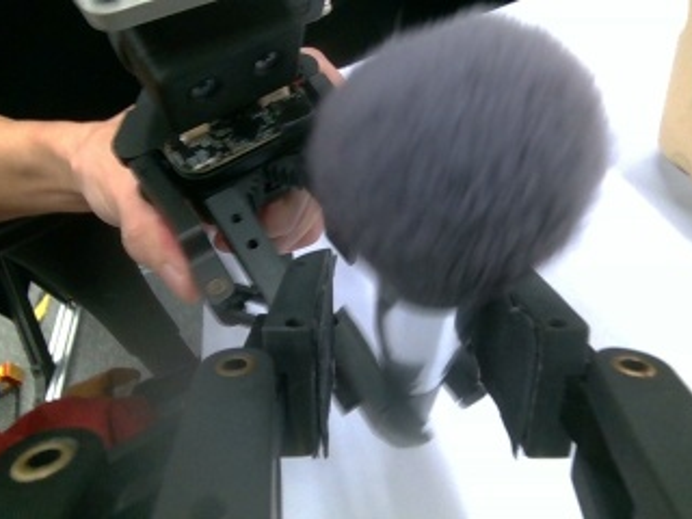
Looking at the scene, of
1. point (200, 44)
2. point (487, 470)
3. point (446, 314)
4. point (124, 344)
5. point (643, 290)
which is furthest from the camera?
point (124, 344)

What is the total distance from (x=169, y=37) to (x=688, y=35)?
219mm

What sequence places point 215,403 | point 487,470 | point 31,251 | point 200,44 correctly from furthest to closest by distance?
point 31,251 → point 487,470 → point 200,44 → point 215,403

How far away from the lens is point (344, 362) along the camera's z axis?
128 mm

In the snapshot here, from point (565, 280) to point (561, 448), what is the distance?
0.586ft

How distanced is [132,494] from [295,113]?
128mm

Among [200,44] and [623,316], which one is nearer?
[200,44]

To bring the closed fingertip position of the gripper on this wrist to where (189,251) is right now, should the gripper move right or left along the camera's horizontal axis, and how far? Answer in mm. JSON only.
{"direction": "left", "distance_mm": 58}

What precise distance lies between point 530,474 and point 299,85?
0.583 ft

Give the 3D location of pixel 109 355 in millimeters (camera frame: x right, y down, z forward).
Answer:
(-660, 269, 1334)

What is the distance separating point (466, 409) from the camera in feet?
0.704

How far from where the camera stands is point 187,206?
0.142m

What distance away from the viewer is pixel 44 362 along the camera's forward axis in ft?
4.293

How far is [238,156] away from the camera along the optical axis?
146 millimetres

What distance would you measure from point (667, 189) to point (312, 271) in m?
0.243

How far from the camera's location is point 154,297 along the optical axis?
0.499 metres

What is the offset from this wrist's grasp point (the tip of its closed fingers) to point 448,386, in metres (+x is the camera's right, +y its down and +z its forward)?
(0.017, 0.030, 0.022)

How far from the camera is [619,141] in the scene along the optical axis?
281 millimetres

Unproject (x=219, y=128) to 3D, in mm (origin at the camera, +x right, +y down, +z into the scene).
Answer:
(-40, -42, 152)

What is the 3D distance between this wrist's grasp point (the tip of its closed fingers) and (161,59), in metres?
0.087

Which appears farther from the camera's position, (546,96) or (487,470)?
(487,470)

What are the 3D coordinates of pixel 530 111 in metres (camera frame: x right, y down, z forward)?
(0.026, -0.021, 0.065)

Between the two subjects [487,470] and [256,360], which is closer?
[256,360]

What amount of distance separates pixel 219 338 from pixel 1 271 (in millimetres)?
1297

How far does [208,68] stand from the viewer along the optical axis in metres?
0.133

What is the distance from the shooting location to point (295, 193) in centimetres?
18.3

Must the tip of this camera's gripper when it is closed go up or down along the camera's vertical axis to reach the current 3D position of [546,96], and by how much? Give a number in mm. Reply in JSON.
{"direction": "up", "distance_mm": 29}
